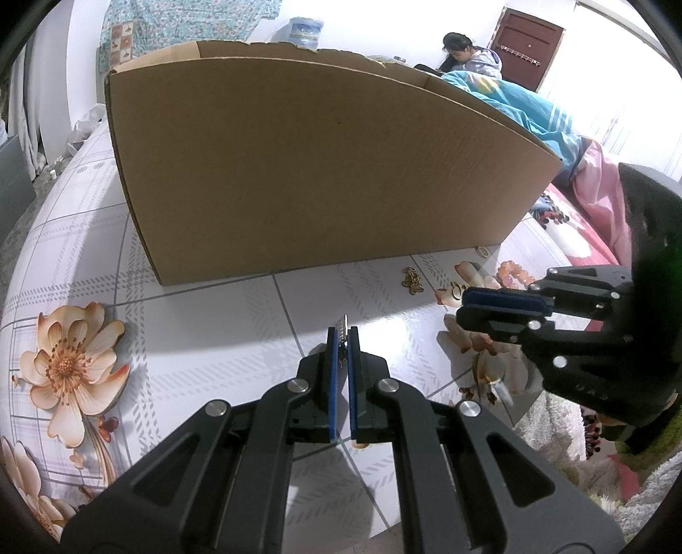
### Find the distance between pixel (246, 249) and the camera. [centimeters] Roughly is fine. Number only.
12

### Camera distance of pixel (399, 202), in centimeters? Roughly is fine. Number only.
13

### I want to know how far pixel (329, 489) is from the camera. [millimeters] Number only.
84

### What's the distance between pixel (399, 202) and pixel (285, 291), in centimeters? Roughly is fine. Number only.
8

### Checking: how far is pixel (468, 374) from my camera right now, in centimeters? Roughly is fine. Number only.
14

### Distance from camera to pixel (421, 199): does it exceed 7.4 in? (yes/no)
No.

